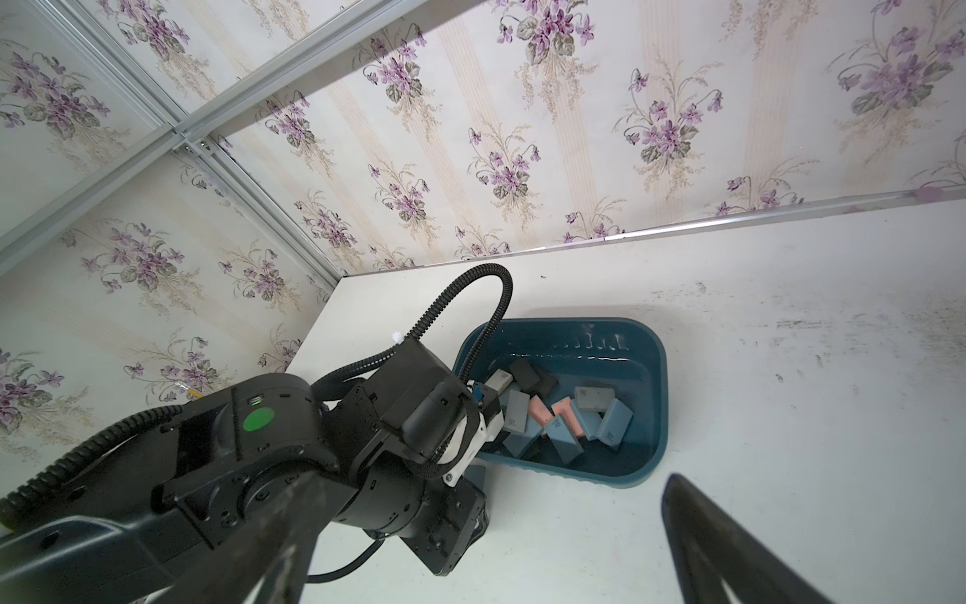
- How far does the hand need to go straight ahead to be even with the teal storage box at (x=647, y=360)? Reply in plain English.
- 0.250 m from the fingertips.
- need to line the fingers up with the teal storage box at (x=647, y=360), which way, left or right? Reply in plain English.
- Going by the photo, right.
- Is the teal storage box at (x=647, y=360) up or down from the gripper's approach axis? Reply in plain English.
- It's down in the gripper's frame.
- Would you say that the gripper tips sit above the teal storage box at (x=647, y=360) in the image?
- No.
